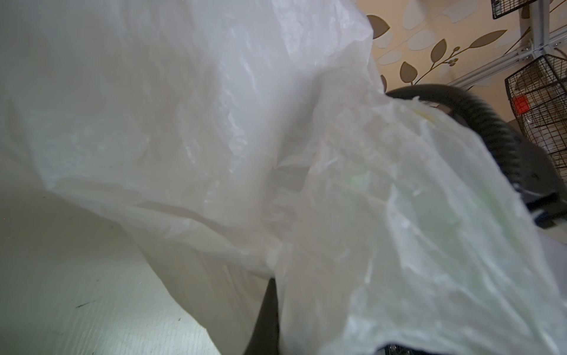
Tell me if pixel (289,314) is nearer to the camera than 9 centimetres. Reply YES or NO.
YES.
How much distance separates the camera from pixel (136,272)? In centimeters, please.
19.1 centimetres.
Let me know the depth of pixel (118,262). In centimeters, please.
18.5 centimetres.
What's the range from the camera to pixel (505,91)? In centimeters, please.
65.9 centimetres.
